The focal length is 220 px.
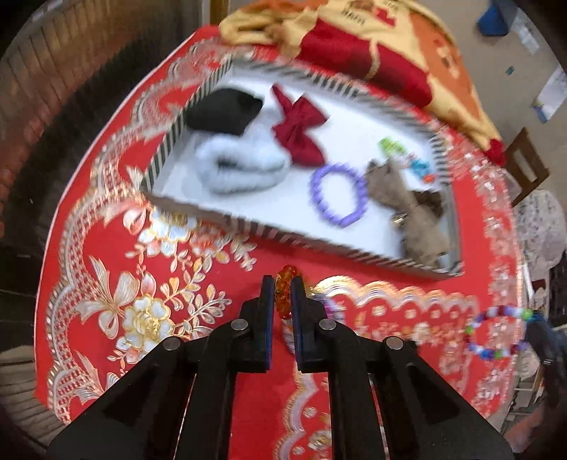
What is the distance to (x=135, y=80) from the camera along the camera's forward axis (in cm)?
29.4

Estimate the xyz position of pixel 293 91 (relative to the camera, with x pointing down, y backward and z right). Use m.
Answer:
(-0.197, -0.260, 0.018)

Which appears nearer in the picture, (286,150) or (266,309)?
(266,309)

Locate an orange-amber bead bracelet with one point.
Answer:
[283, 293]

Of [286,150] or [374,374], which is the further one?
[286,150]

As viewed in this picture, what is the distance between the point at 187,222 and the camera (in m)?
0.184

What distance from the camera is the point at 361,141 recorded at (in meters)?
0.252

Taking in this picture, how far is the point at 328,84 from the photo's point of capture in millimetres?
244

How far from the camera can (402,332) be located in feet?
0.610

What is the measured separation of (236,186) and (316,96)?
196 millimetres

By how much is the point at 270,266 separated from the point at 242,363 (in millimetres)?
121

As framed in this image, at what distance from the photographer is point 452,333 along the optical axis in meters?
0.195

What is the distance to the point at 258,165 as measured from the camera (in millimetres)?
178

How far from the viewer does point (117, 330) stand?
142mm

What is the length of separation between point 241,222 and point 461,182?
0.385 metres

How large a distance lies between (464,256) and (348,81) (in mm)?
341

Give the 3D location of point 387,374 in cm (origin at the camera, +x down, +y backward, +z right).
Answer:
(4.7, -5.5, 3.5)

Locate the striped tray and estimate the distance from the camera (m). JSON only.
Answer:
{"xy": [269, 231], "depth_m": 0.167}

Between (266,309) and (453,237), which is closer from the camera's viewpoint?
(266,309)
